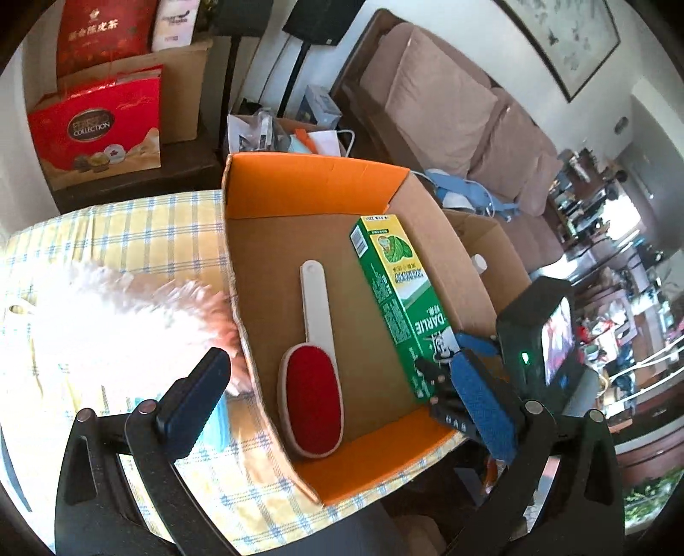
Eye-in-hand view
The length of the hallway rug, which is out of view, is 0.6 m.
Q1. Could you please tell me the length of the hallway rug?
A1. 0.6 m

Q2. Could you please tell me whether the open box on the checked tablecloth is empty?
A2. No, it isn't.

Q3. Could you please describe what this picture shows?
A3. An open cardboard box with orange flaps, holding a red and white brush and a green and yellow Darlie carton, sits on a checked tablecloth between black gripper jaws, with a sofa in the background.

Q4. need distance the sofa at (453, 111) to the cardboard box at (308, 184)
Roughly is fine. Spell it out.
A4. thirty-three inches

